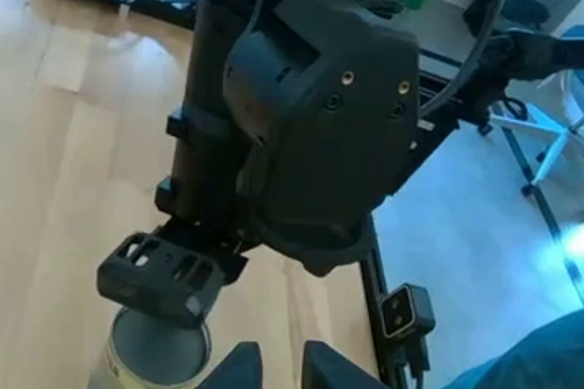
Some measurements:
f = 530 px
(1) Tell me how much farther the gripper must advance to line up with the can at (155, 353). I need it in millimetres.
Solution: Estimated 210 millimetres.
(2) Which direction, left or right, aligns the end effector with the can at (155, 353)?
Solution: Looks like left.
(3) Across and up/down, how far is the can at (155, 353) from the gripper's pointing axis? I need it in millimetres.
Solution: Shift 58 millimetres left and 113 millimetres down.
